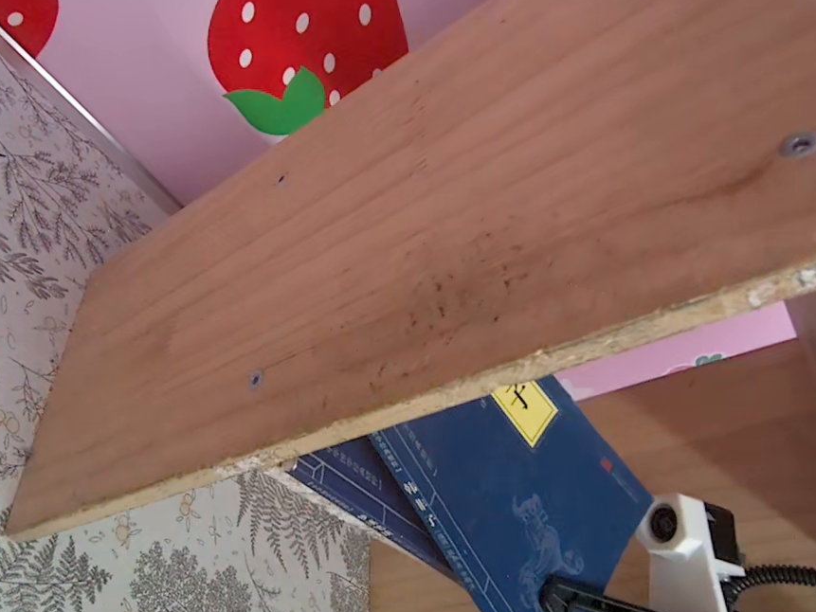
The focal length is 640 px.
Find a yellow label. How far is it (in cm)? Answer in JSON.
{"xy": [541, 411], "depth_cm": 35.4}
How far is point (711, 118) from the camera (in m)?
0.210
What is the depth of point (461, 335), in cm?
23.9
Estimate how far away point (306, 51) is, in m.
0.524
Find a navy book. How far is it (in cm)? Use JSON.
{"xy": [529, 502], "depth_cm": 34.1}
